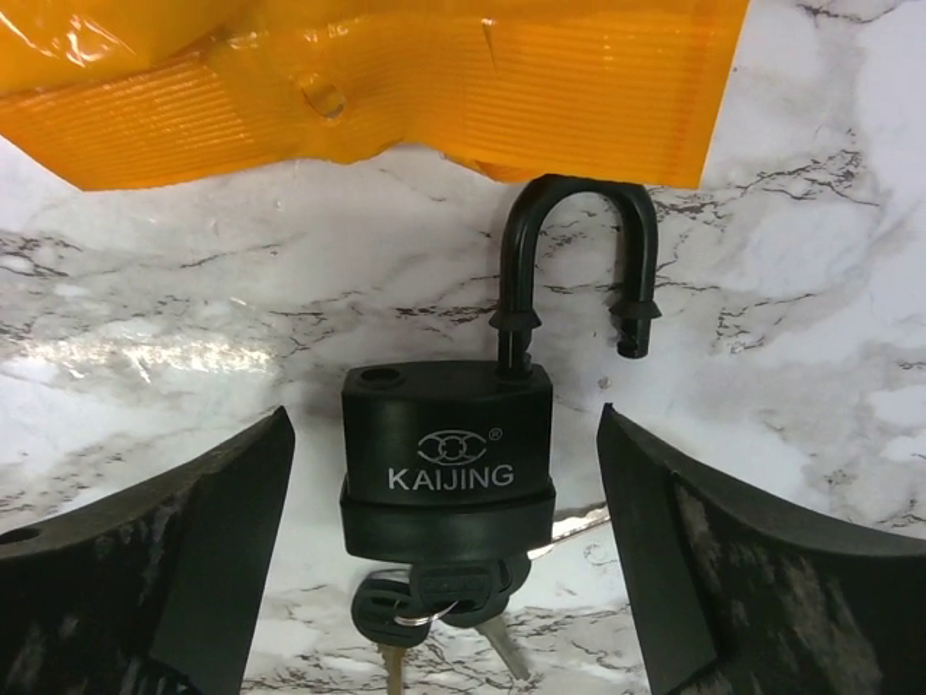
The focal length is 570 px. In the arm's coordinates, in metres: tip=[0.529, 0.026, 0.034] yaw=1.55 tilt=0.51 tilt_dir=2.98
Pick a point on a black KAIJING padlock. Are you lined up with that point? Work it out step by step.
Black KAIJING padlock: pixel (450, 458)
Spot straight below the gripper: (443, 425)
Error right in the image: about 0.001 m
Error up in the image: about -0.003 m
Image right, in the arm's axes = (cos(yaw), sin(yaw)) = (cos(1.55), sin(1.55)) = (0.021, 1.000)
Image up, in the arm's axes = (-sin(yaw), cos(yaw)) = (-1.000, 0.021)
Move = error right * image right + error up * image up = 0.001 * (0.021, 1.000) + (-0.003) * (-1.000, 0.021) = (0.003, 0.001) m
New position = tip + move = (0.529, 0.026) + (0.003, 0.001) = (0.532, 0.027) m
Distance to move = sqrt(0.003^2 + 0.001^2) = 0.003 m
Lined up (within 0.02 m)? 0.003 < 0.02, so yes
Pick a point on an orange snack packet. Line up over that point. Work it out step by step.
Orange snack packet: pixel (434, 71)
Spot straight below the gripper: (443, 425)
Error right in the image: about -0.001 m
Error up in the image: about 0.081 m
Image right, in the arm's axes = (cos(yaw), sin(yaw)) = (cos(1.55), sin(1.55)) = (0.021, 1.000)
Image up, in the arm's axes = (-sin(yaw), cos(yaw)) = (-1.000, 0.021)
Move = error right * image right + error up * image up = -0.001 * (0.021, 1.000) + 0.081 * (-1.000, 0.021) = (-0.081, 0.001) m
New position = tip + move = (0.529, 0.026) + (-0.081, 0.001) = (0.448, 0.027) m
Distance to move = sqrt((-0.081)^2 + 0.001^2) = 0.081 m
Lined up already (within 0.02 m)? 0.081 >= 0.02, so no
